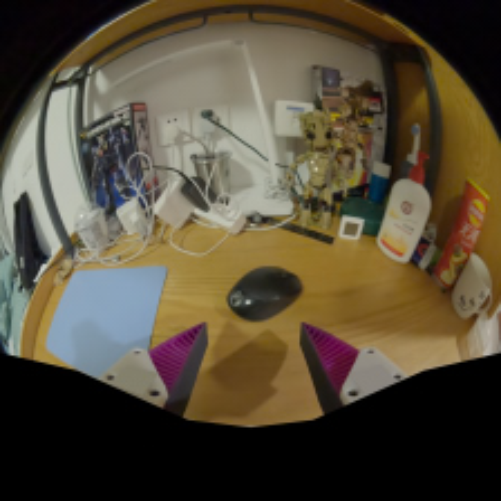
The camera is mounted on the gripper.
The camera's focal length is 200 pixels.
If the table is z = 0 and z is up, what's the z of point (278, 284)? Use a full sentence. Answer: Relative to the table, the height of point (278, 284) is 1.2 in.
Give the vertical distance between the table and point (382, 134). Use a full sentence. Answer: Point (382, 134) is 8.3 in above the table.
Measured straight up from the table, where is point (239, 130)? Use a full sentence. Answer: Measured up from the table, point (239, 130) is at 7.0 in.
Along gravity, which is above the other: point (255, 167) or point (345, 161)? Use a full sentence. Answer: The one that's higher is point (345, 161).
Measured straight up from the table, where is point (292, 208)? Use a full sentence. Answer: Point (292, 208) is 0.7 in above the table.
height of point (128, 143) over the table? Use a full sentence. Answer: Point (128, 143) is 8.1 in above the table.
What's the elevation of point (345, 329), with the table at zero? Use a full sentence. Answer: Measured up from the table, point (345, 329) is at 0.0 in.
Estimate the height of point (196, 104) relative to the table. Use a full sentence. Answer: Measured up from the table, point (196, 104) is at 10.3 in.
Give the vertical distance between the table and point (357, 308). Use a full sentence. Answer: Relative to the table, the height of point (357, 308) is 0.0 in.
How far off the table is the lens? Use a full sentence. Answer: The camera is 8.4 in above the table.
